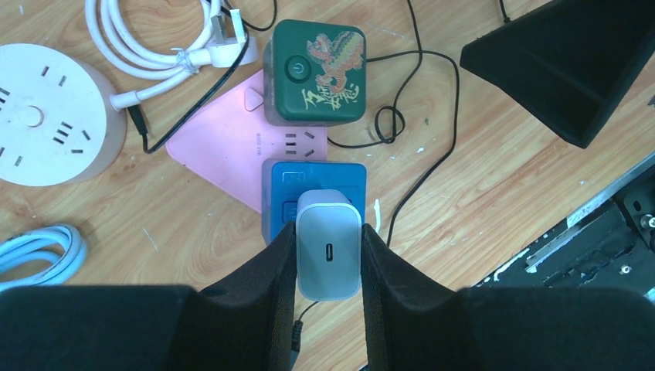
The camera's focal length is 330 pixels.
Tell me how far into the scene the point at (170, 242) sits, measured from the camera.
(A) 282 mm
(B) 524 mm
A
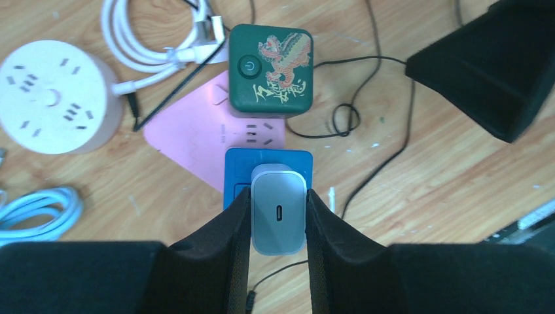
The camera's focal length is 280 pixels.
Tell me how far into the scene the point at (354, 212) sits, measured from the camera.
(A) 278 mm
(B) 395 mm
A
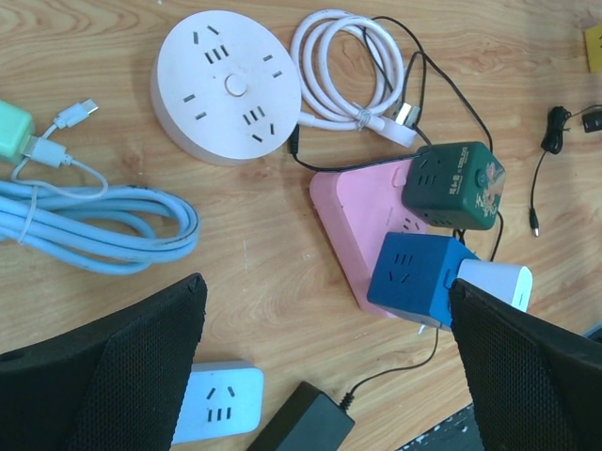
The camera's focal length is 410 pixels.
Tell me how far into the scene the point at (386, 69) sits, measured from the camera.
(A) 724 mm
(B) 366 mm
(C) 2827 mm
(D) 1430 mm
B
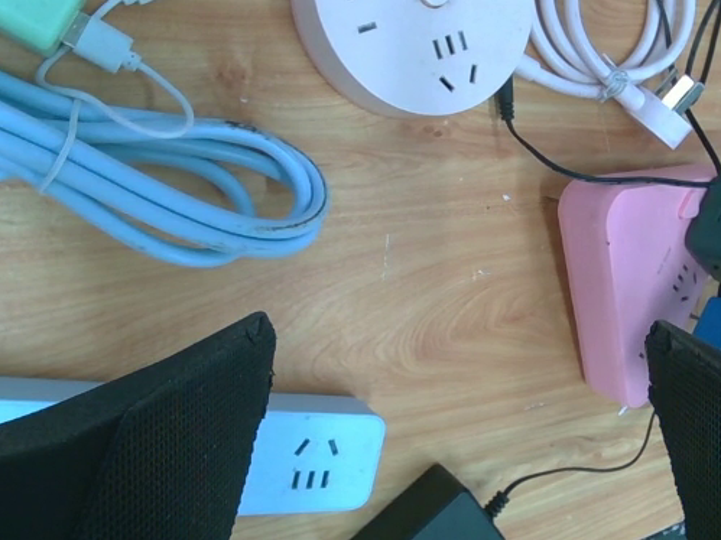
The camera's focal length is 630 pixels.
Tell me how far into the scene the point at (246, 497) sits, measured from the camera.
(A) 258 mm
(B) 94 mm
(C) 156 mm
A
